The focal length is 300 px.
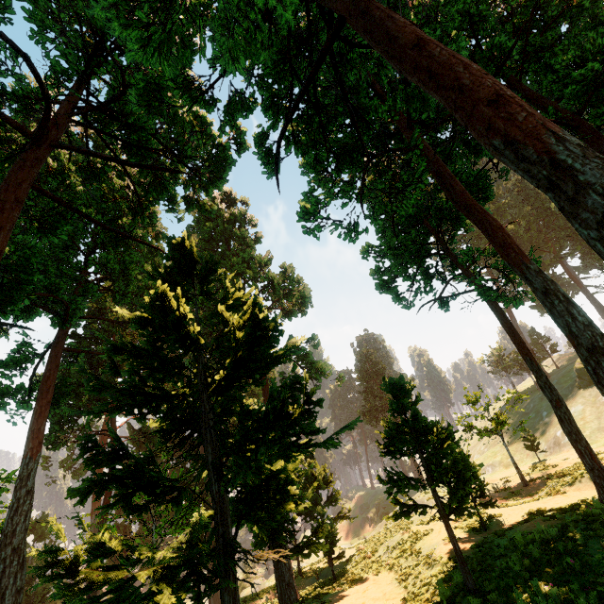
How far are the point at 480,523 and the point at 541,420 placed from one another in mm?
35565

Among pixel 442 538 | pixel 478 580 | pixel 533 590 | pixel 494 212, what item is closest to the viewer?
pixel 533 590

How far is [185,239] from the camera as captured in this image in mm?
8562

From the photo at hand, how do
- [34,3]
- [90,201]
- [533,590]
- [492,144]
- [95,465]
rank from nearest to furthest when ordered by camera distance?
[492,144], [95,465], [533,590], [34,3], [90,201]

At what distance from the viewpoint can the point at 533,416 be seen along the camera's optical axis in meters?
44.2

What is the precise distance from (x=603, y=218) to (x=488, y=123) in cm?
146

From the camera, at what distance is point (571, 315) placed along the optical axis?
26.4ft

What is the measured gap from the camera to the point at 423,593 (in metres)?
11.1

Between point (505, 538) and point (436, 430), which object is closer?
point (436, 430)

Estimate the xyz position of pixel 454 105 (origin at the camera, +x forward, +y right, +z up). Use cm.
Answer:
(347, 175, 226)

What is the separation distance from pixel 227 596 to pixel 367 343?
7619 centimetres

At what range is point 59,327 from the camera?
1867 cm

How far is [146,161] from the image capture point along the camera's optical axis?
14.2 m

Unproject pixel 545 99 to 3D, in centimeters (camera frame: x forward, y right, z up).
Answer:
(1371, 1108, 919)

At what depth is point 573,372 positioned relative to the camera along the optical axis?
46312 mm

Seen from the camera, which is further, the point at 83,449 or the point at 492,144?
the point at 83,449

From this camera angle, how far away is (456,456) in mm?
8922

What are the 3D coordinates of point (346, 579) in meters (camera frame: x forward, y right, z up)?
(16.55, 2.46, -15.23)

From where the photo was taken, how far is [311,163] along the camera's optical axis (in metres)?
9.56

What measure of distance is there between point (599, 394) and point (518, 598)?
42100 millimetres

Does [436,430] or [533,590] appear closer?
[533,590]

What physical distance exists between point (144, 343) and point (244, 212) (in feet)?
56.6

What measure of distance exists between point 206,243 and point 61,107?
43.1 feet
